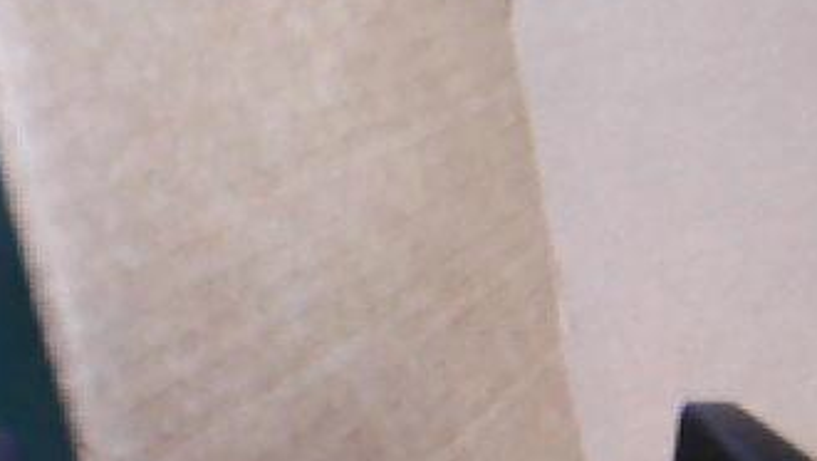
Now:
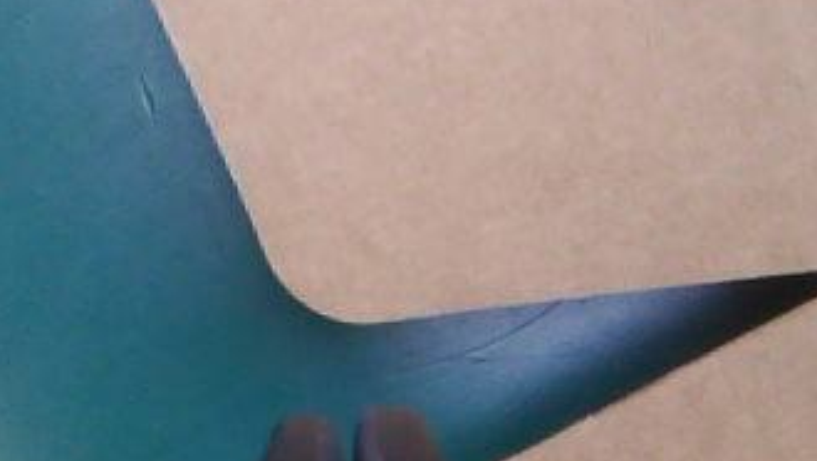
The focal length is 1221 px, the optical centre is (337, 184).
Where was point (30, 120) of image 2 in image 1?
out of view
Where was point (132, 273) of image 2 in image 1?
out of view
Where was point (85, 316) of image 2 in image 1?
out of view
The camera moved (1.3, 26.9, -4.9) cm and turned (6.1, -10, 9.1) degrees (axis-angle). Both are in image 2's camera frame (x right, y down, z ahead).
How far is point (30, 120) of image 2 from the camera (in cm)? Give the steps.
Same point in image 1: out of view, so can't triangulate
Depth by eye: about 25.8 cm
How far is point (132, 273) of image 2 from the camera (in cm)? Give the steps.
Same point in image 1: out of view, so can't triangulate
Depth by eye: about 25.6 cm
